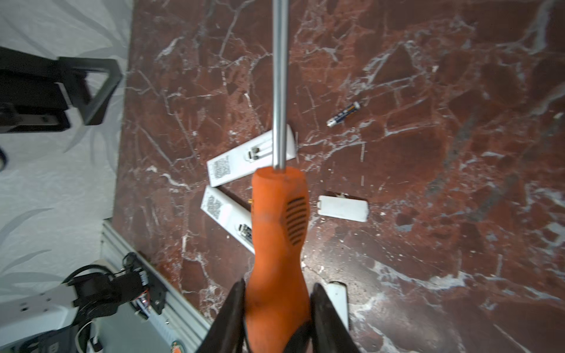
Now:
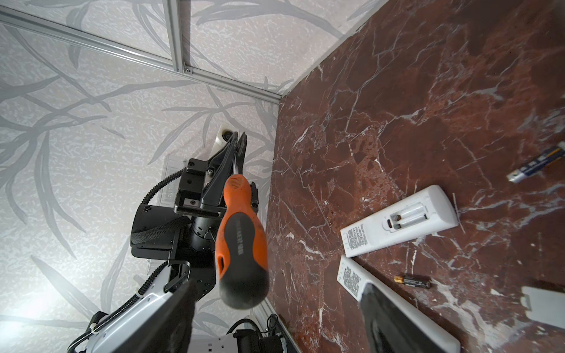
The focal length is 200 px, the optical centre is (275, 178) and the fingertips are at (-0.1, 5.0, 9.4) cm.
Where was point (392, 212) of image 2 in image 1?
[253, 145]
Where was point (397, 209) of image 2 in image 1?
[257, 142]
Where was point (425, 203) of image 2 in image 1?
[277, 139]
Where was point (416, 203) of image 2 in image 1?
[271, 138]
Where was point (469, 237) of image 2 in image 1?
[300, 165]
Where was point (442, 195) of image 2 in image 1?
[289, 133]
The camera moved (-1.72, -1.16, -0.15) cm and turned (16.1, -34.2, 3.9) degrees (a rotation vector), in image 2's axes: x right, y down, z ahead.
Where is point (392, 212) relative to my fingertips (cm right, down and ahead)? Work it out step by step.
Same point in image 1: (253, 145)
Lens distortion: small, but non-square pixels can throw off triangulation
Depth ~ 28.9 cm
Right of the camera ~ 17.0 cm
Down from the camera ~ 4.7 cm
From the fingertips = (right, down, depth) - fingertips = (17.0, 4.7, 28.9) - (-0.1, 5.0, 9.4) = (17.1, -0.3, 19.5) cm
If I closed now, would that point be between the fingertips? no
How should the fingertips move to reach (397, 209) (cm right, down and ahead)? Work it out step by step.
Same point in image 1: (257, 142)
Lens distortion: small, but non-square pixels can throw off triangulation
Depth ~ 28.3 cm
Right of the camera ~ 17.4 cm
Down from the camera ~ 4.2 cm
From the fingertips = (right, down, depth) - fingertips = (17.4, 4.2, 28.3) - (-0.1, 5.0, 9.4) = (17.5, -0.8, 18.9) cm
If I closed now, would that point be between the fingertips? no
